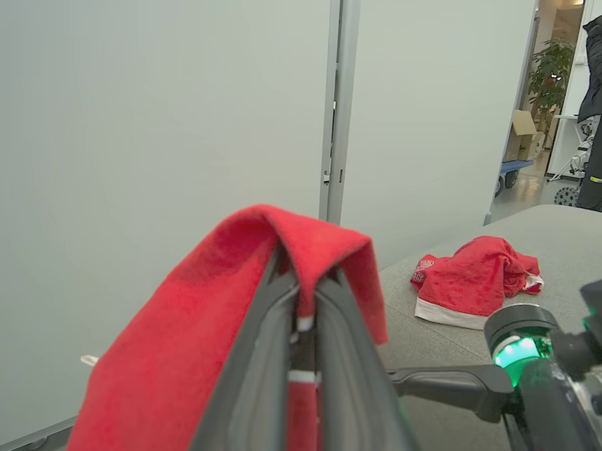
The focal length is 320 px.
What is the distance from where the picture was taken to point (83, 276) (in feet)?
1.726

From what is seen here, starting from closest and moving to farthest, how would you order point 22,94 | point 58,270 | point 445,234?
point 22,94
point 58,270
point 445,234

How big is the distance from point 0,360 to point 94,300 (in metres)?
0.161

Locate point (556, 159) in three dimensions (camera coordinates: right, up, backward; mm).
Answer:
(2674, 694, -3300)

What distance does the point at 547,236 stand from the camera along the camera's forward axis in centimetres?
82.5

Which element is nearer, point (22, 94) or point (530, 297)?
point (22, 94)

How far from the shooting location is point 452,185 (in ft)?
3.951

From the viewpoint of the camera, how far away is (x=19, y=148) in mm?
420

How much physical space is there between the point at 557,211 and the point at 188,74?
1.179 metres

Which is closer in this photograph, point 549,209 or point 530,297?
point 530,297

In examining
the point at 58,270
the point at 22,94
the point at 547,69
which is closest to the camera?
the point at 22,94

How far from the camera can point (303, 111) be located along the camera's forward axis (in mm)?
707

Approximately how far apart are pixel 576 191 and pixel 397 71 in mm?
2284

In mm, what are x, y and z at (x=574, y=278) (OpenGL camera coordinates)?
(515, -100, -597)

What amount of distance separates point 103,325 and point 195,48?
1.692 feet

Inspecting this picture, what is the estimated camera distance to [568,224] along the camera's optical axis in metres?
0.920

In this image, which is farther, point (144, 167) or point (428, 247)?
point (428, 247)

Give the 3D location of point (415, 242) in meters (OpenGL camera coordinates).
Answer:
(0.412, -0.060, -1.162)

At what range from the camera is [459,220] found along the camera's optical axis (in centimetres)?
132.7

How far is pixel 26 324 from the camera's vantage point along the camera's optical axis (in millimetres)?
493

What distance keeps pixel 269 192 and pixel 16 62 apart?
18.43 inches

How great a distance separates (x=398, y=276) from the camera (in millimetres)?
619

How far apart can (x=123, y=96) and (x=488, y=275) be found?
62.1 cm
